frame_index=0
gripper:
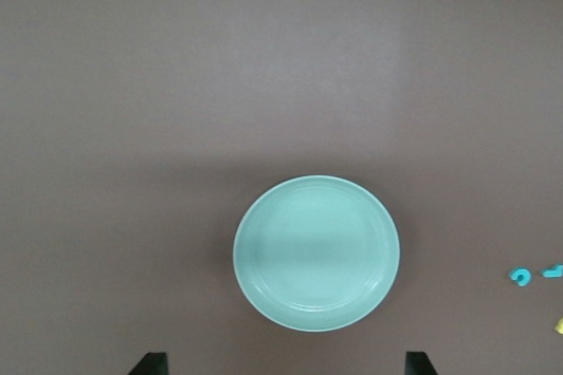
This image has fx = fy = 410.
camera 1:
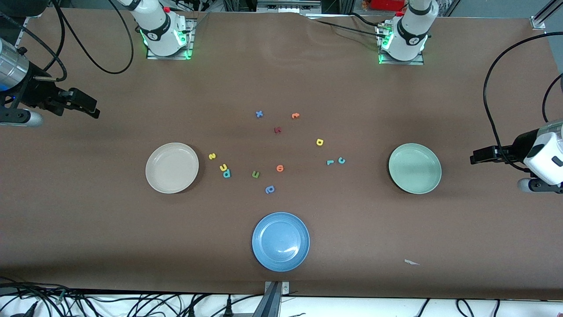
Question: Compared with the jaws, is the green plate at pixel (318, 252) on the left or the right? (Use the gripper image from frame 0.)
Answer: right

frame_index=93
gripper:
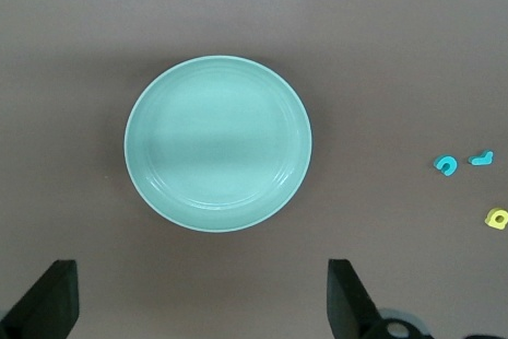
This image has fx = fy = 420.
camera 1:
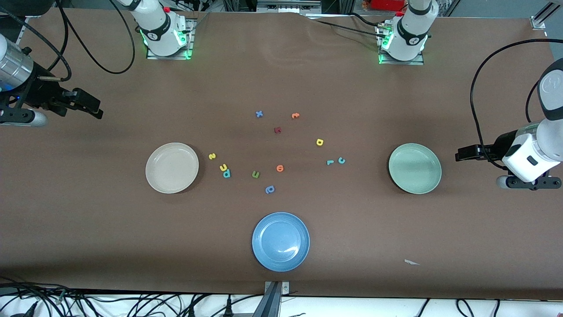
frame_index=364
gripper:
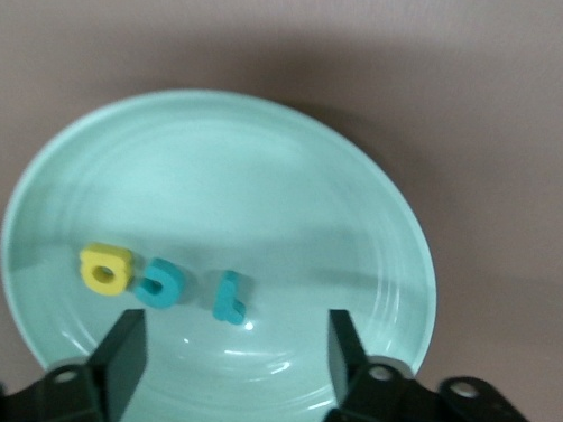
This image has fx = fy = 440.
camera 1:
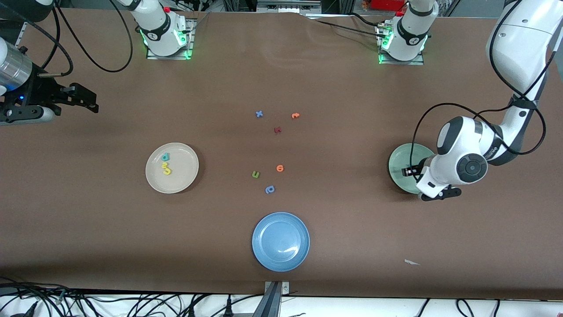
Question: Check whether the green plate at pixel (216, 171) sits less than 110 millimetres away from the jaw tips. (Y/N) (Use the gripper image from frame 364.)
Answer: Y

